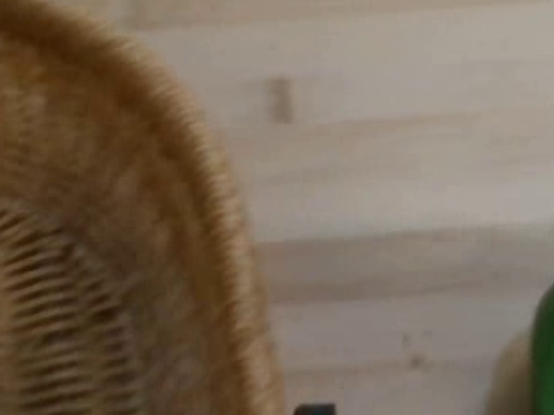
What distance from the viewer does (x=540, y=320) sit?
32.3 centimetres

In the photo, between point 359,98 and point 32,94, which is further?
point 359,98

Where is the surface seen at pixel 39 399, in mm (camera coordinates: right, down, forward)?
(-73, 60, 355)

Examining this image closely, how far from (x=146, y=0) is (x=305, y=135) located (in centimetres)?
9.0

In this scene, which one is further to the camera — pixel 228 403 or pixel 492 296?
pixel 492 296

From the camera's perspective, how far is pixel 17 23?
35.8cm

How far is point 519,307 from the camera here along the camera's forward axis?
37.5cm

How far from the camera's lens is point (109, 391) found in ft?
1.160

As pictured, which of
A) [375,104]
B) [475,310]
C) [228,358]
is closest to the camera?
[228,358]

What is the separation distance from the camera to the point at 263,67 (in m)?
0.434

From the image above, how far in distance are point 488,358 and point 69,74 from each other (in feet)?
0.540

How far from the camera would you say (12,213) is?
0.388m

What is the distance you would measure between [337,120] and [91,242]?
10.4 centimetres

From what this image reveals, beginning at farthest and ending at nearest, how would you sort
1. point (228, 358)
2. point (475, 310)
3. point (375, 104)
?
point (375, 104) → point (475, 310) → point (228, 358)

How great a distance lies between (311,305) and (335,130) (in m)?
0.072

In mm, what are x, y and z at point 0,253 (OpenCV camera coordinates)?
(-91, 16, 382)

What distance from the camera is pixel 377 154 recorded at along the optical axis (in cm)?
41.1

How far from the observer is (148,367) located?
0.353 metres

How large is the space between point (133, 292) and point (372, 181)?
9.8 centimetres

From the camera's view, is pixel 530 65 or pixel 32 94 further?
pixel 530 65

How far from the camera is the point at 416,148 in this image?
16.16 inches

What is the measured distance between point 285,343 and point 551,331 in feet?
0.327

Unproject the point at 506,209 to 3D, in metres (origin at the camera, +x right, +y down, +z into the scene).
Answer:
(0.082, 0.001, 0.394)
